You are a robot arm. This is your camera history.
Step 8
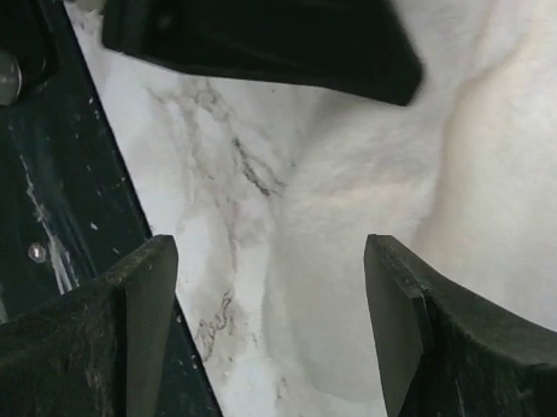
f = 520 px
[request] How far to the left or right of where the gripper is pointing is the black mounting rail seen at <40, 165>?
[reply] Left 13.6 cm.
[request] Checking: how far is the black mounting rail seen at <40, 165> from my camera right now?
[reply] About 29.5 cm.
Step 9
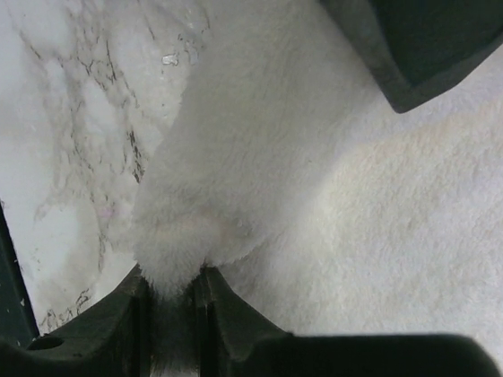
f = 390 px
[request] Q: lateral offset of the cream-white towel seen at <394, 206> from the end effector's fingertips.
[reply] Right 7.8 cm.
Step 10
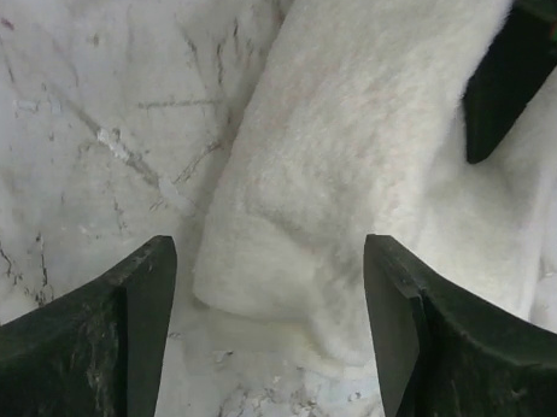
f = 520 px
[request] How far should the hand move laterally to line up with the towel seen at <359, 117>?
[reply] Right 2.8 cm.
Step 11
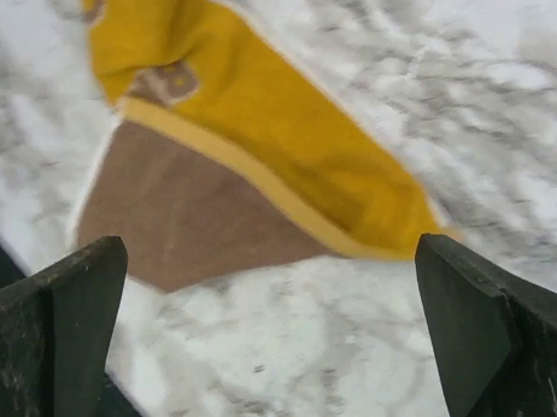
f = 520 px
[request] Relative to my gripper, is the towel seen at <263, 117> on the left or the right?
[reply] Left.
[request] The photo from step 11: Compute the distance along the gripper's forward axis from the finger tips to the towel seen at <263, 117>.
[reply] About 16.3 cm.
